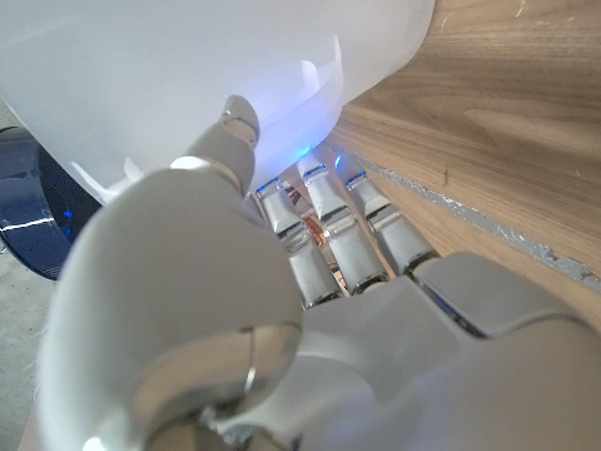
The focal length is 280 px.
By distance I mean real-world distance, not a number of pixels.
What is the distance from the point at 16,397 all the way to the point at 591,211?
1.508 meters

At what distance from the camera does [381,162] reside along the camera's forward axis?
1.285ft

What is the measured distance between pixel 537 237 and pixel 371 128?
224 millimetres

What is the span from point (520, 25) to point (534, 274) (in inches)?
7.55

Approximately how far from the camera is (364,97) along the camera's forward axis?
352mm

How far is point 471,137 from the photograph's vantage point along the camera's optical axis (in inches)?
9.31

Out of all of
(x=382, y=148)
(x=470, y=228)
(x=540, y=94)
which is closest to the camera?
(x=540, y=94)

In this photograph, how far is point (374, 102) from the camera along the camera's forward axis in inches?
13.35

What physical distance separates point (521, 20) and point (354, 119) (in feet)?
0.794

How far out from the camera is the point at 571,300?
0.720 feet

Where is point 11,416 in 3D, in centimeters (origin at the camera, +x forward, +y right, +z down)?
(102.3, -97.2, 59.7)

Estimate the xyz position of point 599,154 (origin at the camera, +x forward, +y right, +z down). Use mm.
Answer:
(160, 184, -40)

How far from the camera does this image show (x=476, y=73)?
0.679 feet

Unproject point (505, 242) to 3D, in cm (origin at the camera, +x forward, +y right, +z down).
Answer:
(25.6, 19.8, 1.5)

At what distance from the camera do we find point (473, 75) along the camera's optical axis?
0.688 feet

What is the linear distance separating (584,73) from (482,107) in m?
0.067

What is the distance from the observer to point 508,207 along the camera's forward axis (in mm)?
235

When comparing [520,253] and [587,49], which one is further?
[520,253]

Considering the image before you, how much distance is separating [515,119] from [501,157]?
0.031 meters

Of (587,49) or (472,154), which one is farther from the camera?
(472,154)

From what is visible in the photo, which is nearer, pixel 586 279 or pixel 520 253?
pixel 586 279

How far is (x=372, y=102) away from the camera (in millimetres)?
343

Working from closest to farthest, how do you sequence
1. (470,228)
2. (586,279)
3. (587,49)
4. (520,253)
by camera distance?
(587,49)
(586,279)
(520,253)
(470,228)
